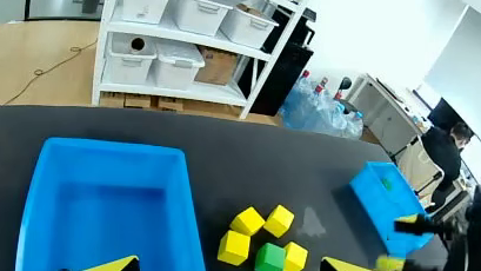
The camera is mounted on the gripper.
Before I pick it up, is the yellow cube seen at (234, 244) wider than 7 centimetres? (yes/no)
No
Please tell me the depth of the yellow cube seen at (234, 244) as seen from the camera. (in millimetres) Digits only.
290
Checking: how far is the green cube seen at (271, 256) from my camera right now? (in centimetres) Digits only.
29.7
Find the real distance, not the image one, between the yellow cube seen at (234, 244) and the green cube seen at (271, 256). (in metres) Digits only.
0.051
